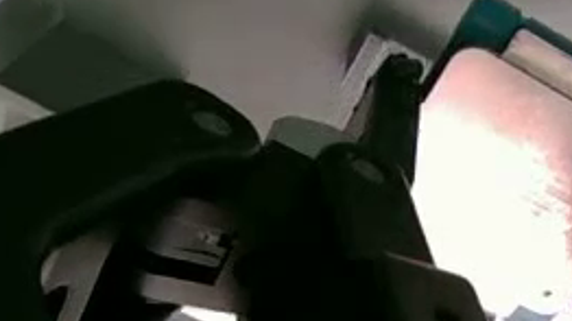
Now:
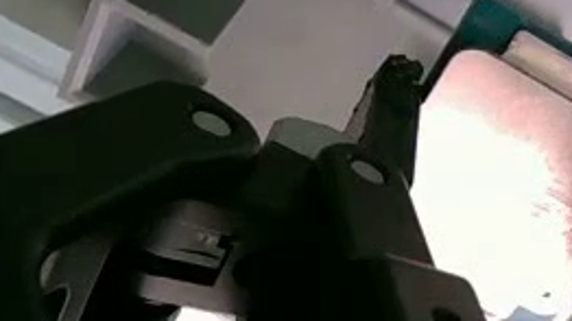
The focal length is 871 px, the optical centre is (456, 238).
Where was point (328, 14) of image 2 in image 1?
[287, 98]
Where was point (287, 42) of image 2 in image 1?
hidden
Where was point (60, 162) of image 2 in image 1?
on the gripper
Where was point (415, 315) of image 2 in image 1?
on the gripper
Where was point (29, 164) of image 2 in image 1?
on the gripper
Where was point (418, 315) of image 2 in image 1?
on the gripper
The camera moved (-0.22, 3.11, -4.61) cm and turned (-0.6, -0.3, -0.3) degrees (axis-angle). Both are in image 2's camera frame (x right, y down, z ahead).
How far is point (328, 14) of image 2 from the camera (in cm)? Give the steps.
Match in image 1: (287, 98)
Lens distortion: small
Without the rotation = (287, 98) rotated by (0.6, 0.3, 0.3) degrees = (292, 88)
Shift in y = 88 - 14 = 74 px
Pixels from centre = 88 - 238 = -150 px
Depth = (focal length × move down - pixels from centre × move ahead) / shift = (871 × 3.11 - (-150) × (-4.61)) / 74 = (2708.81 - 691.5) / 74 = 2017.31 / 74 = 27.3 cm
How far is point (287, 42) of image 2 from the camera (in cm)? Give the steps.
Match in image 1: hidden, so can't triangulate
Depth ≈ 27.4 cm
